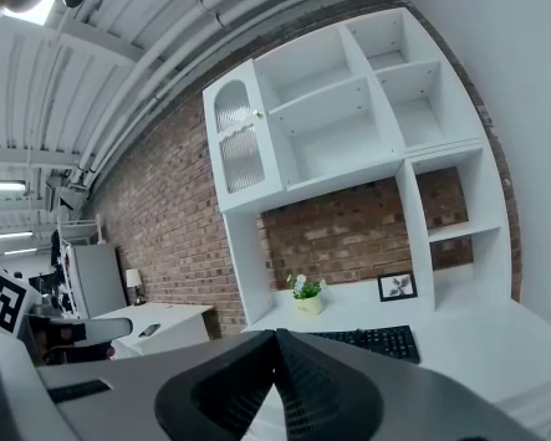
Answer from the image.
Query: What's the depth of point (152, 323) in this frame, in millimeters? Tell me briefly.
Result: Looking through the camera, point (152, 323) is about 979 mm away.
Query: dist point (195, 190) to point (137, 257), in millimeters? Tell me briefly.
Result: The distance from point (195, 190) to point (137, 257) is 1162 mm.
Query: Give me the depth of point (213, 157). I need it in millimeters. Tell me briefly.
Result: The camera is separated from point (213, 157) by 798 mm.
Query: Could you check if point (195, 190) is closer to the camera than 3000 mm? Yes or no?
Result: yes
Query: Tell me how far into the scene point (146, 246) sits, measured from the camera. I need it in millimeters. Tell me briefly.
Result: Point (146, 246) sits 1628 mm from the camera.
Query: Compute the depth of point (143, 347) in camera coordinates. I need it in millimeters. Tell me briefly.
Result: Point (143, 347) sits 726 mm from the camera.
Query: What's the 3D distance point (152, 323) to point (213, 157), in millimeters? Tell me briefly.
Result: The vector from point (152, 323) to point (213, 157) has a length of 1086 mm.
Query: Would you say point (408, 283) sits under 1500 mm away from the camera? Yes or no?
Result: yes
